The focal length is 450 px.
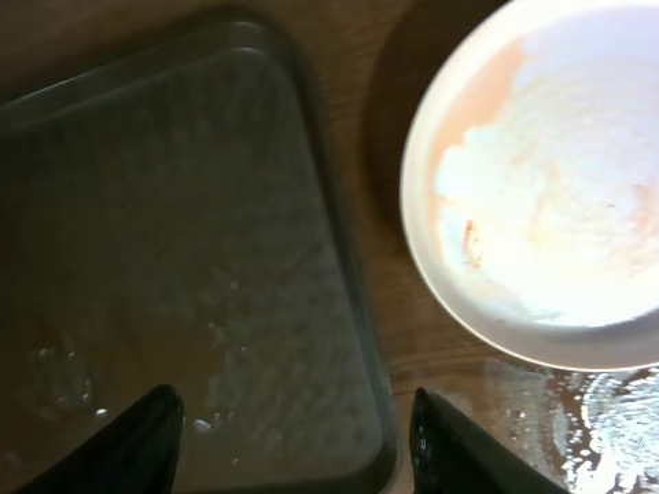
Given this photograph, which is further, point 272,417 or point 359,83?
point 272,417

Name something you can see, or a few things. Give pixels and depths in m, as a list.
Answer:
- top plate (584, 179): 0.236 m

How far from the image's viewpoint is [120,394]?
306 mm

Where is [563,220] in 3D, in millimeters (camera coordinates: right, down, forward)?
(122, -14, 242)

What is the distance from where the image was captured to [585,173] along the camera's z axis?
236 millimetres

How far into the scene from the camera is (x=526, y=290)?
251 millimetres

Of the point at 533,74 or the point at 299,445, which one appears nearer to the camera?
the point at 533,74

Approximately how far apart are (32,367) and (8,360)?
21mm

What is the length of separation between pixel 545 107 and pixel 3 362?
1.304 feet

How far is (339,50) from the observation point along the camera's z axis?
247mm

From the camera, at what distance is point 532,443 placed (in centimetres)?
27.2

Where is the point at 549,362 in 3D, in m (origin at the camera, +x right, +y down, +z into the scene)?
(0.116, 0.062, 0.246)

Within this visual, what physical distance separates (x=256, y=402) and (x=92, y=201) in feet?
0.564

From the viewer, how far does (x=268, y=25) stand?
249 mm

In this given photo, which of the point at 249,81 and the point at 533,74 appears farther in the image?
the point at 249,81

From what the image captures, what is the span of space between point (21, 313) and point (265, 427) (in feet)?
0.644

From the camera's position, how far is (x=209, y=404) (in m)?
0.296

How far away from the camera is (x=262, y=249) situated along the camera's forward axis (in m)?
0.272
